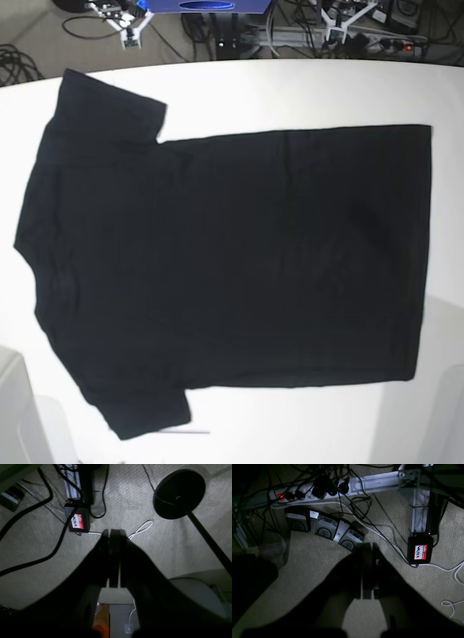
<question>From the camera's viewpoint, is the power strip at (x=304, y=494) closer in than the carpet at (x=449, y=536)?
A: Yes
B: No</question>
<answer>A</answer>
<question>Quick one: depth of the surface at (x=440, y=561)?
A: 27.1 inches
B: 43.0 inches
C: 68.2 inches</question>
<answer>A</answer>
<question>In this picture, how far from the camera is the surface at (x=306, y=497)?
A: 9.9 inches
B: 4.7 inches
C: 21.1 inches
D: 44.9 inches</question>
<answer>C</answer>
<question>The surface at (x=430, y=548) is how far from the camera?
A: 21.9 inches
B: 10.6 inches</question>
<answer>A</answer>
<question>Depth reading at the surface at (x=370, y=478)?
A: 91.0 inches
B: 18.8 inches
C: 31.8 inches
D: 53.8 inches</question>
<answer>B</answer>
<question>Distance from the power strip at (x=304, y=494) to the carpet at (x=449, y=536)?
A: 17.6 inches
B: 27.7 inches
C: 7.1 inches
D: 11.1 inches</question>
<answer>B</answer>
